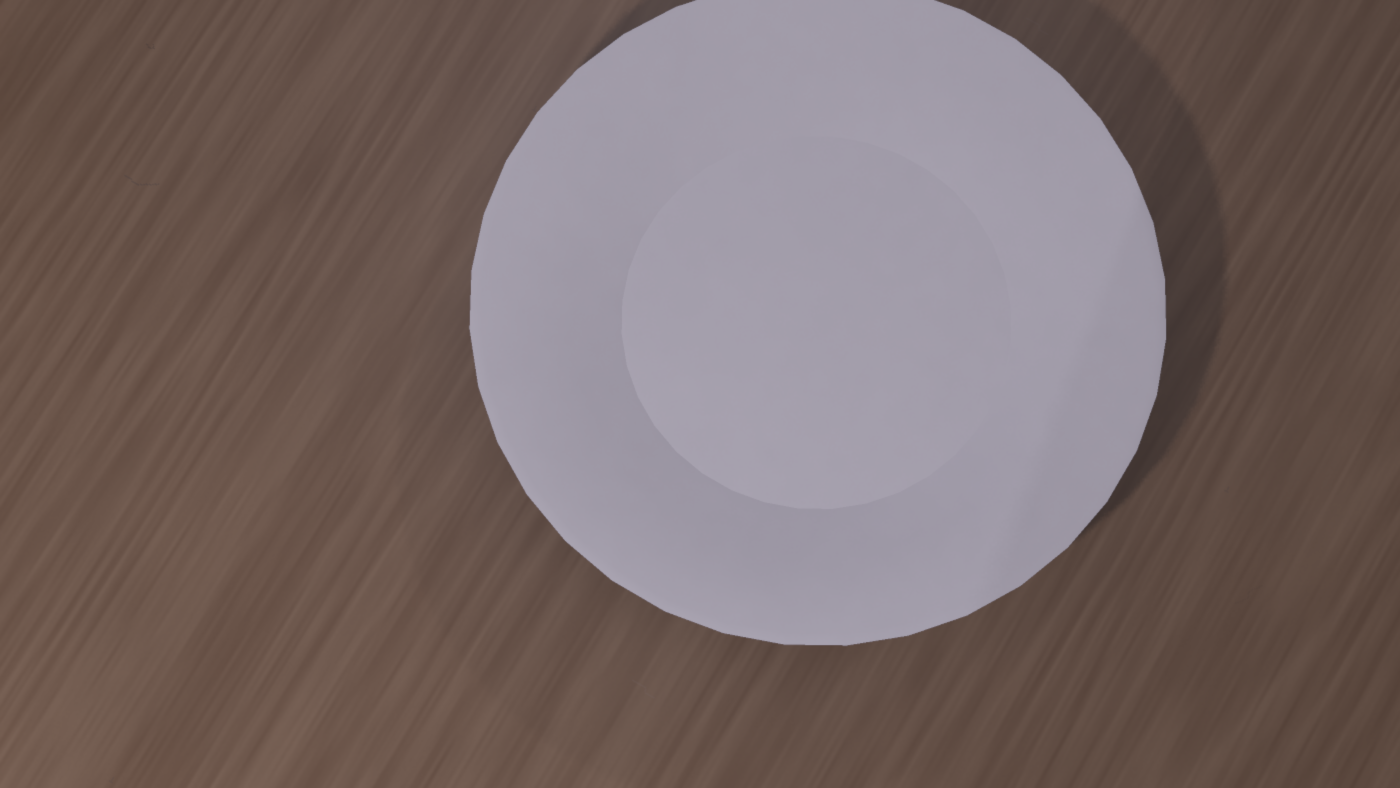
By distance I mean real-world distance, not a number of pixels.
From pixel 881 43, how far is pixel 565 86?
0.09m

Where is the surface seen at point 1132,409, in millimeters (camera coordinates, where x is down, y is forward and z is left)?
(4, 963, -114)

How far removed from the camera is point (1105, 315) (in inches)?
38.35

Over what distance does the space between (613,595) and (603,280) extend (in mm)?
86

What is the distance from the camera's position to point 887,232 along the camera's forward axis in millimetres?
991

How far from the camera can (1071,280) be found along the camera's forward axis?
980mm

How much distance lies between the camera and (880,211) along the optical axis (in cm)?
99.3

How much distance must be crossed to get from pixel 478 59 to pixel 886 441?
0.514ft

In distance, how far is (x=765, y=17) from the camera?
39.16 inches

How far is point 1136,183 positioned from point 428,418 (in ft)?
0.66

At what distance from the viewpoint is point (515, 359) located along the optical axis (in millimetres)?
969

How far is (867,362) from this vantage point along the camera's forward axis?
98.1 centimetres

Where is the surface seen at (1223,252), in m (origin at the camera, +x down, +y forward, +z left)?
(-0.038, 0.993, -0.142)

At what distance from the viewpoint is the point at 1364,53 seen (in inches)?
39.72

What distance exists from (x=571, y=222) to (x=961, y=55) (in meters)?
0.12

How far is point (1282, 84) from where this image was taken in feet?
3.30

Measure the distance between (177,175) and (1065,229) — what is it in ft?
0.80

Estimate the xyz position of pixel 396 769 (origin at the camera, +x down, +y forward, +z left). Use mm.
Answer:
(98, 956, 79)
